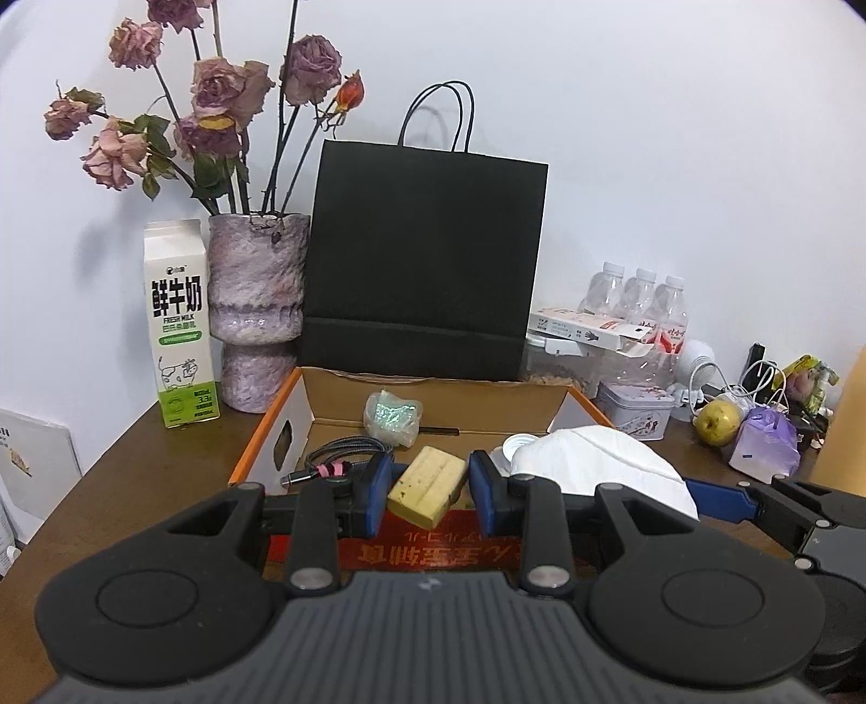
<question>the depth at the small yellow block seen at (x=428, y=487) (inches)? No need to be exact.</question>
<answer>It's roughly 6 inches from the lens.</answer>
